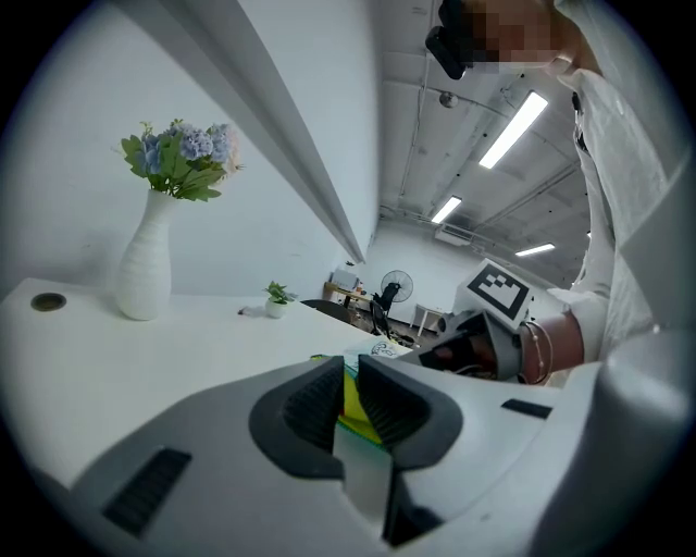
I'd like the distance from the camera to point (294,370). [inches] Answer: 3.3 in
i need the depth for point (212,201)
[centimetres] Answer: 44.8 cm
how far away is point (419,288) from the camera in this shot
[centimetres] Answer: 449.3 cm
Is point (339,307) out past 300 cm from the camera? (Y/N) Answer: N
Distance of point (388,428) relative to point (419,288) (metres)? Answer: 4.855 m
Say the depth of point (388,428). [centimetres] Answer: 7.3 cm
